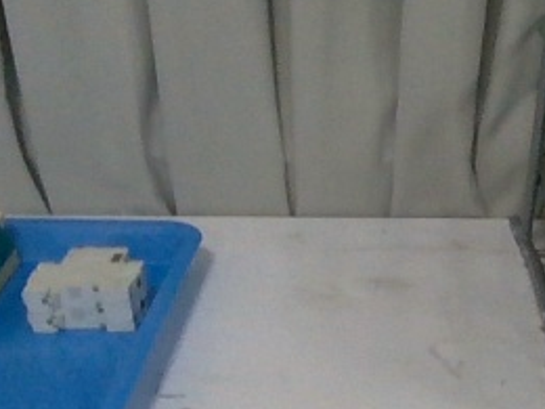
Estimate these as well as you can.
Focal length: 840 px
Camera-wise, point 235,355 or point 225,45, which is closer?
Point 235,355
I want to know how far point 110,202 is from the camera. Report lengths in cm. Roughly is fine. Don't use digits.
Seventy-nine centimetres
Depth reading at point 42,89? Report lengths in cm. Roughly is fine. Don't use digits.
Seventy-four centimetres
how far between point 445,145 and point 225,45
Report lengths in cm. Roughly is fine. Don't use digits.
Twenty centimetres
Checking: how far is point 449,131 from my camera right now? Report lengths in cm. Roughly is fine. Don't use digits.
Seventy-one centimetres
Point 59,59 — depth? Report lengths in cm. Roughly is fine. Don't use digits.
Seventy-three centimetres
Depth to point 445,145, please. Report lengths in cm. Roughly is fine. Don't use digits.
Seventy-two centimetres
